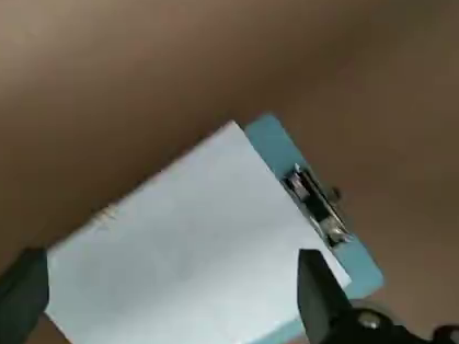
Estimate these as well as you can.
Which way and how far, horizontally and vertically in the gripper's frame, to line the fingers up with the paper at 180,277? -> 1.6 cm to the left; 16.4 cm down
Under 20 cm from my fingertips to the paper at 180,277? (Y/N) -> N
